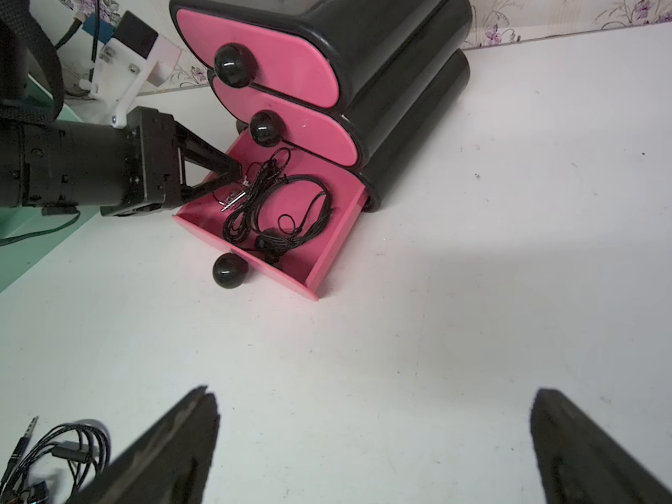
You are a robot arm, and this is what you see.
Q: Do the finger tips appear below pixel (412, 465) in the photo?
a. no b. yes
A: a. no
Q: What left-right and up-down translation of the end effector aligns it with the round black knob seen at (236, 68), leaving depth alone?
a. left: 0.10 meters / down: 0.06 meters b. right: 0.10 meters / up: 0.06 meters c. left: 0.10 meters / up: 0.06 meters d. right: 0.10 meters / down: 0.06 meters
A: c. left: 0.10 meters / up: 0.06 meters
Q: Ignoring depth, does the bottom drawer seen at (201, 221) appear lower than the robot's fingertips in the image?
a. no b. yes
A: a. no
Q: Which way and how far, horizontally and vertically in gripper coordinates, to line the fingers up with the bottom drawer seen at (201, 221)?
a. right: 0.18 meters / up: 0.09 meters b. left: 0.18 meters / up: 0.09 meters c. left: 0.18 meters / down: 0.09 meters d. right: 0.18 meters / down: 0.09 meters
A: c. left: 0.18 meters / down: 0.09 meters
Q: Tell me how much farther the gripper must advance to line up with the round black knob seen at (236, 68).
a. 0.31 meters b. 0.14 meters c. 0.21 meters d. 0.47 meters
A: c. 0.21 meters
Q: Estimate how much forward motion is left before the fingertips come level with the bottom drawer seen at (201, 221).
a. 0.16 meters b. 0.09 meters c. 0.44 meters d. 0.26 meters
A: d. 0.26 meters
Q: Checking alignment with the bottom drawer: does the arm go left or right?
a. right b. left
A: b. left
